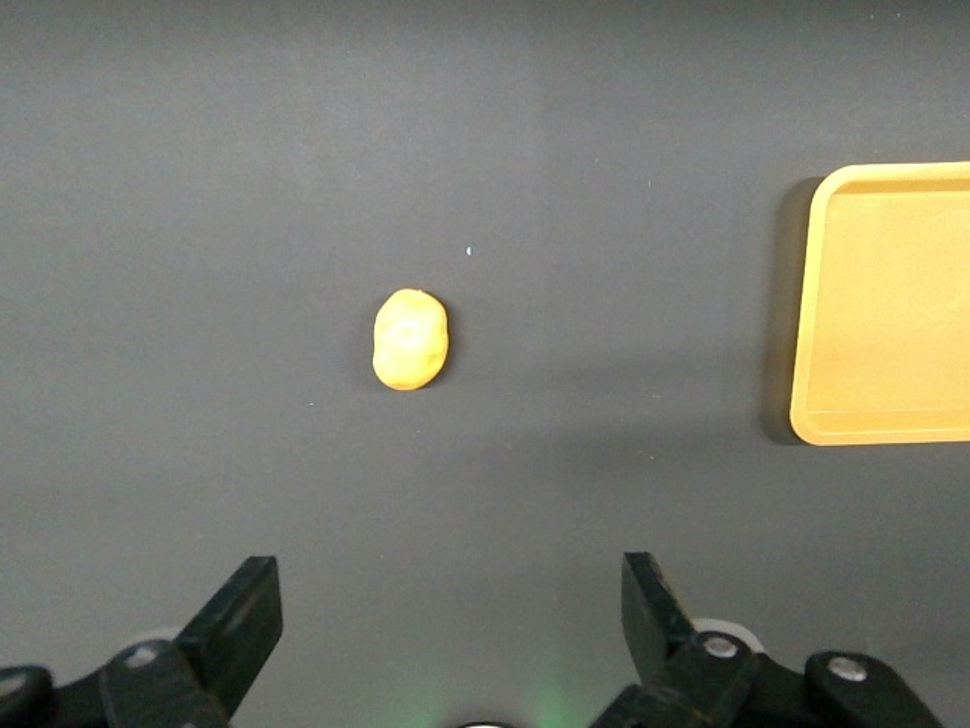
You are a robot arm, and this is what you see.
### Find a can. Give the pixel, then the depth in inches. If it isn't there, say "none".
none

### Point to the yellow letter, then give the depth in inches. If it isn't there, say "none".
none

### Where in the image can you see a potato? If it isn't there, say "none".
(409, 338)

